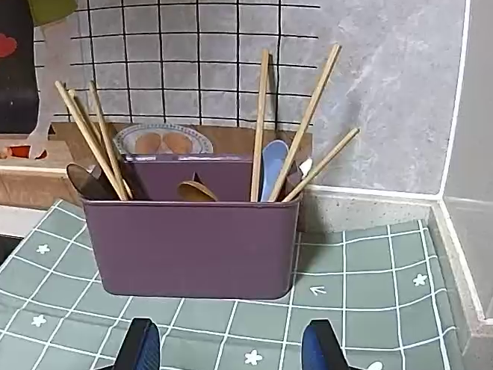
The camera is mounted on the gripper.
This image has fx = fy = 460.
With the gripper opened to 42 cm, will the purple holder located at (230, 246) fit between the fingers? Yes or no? Yes.
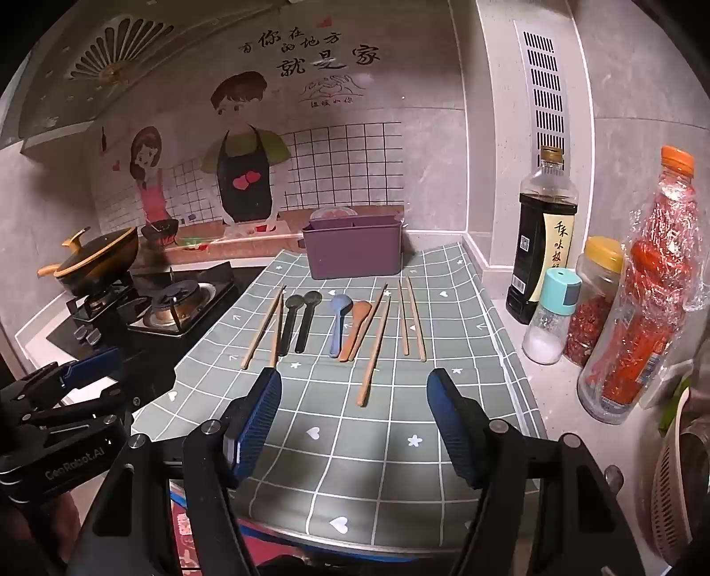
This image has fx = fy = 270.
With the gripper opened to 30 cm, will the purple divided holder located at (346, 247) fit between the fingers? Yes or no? Yes.
